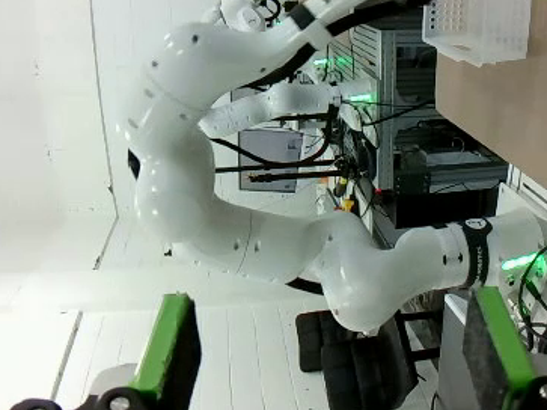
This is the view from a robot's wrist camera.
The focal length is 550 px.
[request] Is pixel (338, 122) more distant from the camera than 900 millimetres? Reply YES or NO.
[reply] YES
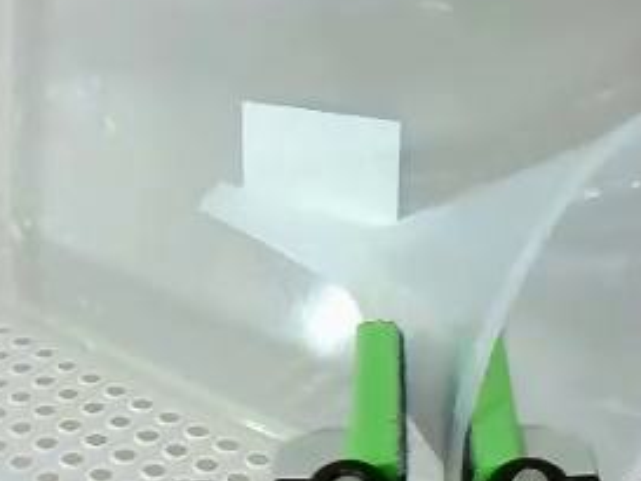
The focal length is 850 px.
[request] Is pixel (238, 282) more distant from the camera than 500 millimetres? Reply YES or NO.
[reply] NO
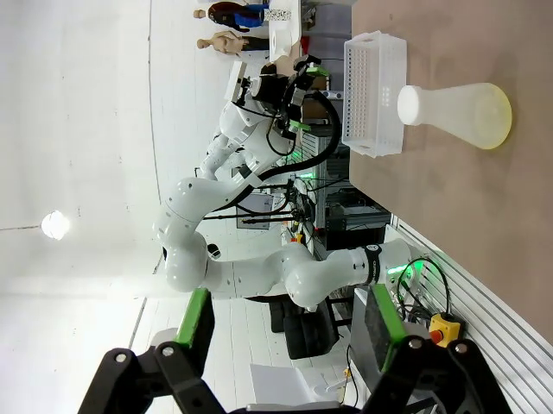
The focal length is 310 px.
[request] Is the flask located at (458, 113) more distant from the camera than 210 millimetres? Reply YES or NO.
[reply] YES
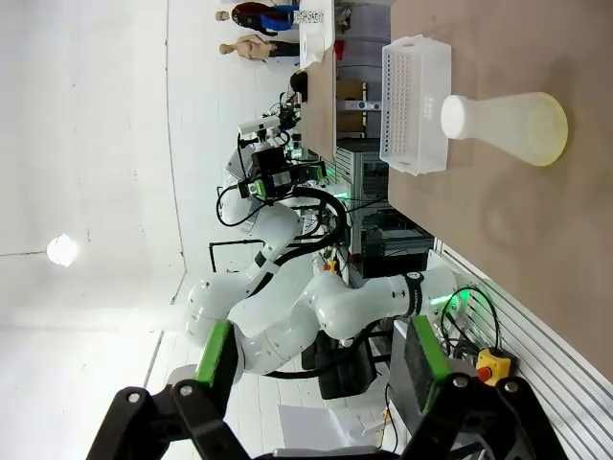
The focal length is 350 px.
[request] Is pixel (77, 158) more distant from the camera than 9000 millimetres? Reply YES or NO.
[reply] NO
